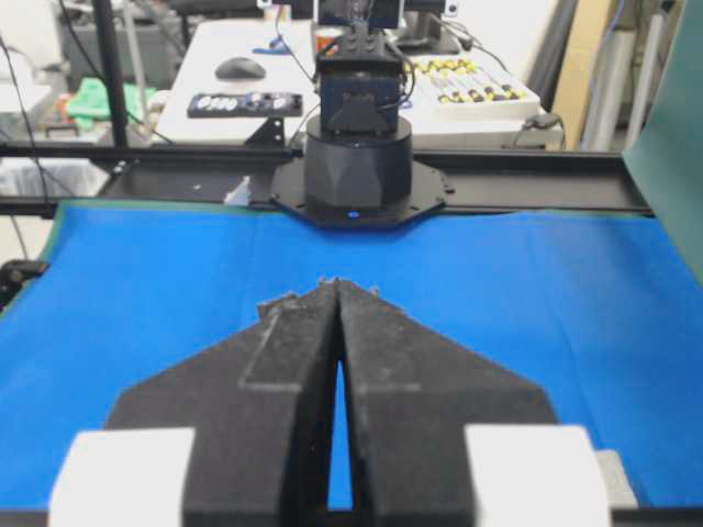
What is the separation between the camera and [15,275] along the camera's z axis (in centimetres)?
71.9

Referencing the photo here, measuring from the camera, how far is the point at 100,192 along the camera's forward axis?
89.3 cm

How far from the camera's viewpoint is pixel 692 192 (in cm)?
73.0

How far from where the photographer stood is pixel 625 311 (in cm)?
65.2

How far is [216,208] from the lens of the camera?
83.7 cm

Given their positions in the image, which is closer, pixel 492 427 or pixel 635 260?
pixel 492 427

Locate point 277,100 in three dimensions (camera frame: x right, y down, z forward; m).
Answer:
(-0.124, -0.309, 1.269)

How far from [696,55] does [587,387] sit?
395mm

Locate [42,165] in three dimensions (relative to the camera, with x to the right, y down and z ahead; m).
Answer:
(-0.430, -0.154, 1.007)

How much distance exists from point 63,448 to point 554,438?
1.664ft

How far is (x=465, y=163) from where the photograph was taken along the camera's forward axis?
3.082ft

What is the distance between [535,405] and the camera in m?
0.08

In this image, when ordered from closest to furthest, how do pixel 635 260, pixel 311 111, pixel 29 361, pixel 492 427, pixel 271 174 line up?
1. pixel 492 427
2. pixel 29 361
3. pixel 635 260
4. pixel 271 174
5. pixel 311 111

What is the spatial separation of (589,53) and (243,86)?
4.639 ft

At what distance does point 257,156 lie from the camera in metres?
0.96

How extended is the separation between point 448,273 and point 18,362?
0.40m

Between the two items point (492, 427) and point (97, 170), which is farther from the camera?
point (97, 170)

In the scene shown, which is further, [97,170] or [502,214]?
[97,170]

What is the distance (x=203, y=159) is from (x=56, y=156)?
0.21 meters

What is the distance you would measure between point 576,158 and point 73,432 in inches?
27.34

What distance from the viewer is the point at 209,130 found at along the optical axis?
3.842ft

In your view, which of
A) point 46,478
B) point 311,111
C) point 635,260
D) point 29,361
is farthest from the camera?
point 311,111

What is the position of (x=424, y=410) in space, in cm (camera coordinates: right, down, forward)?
(0.8, 1.4, 7.6)
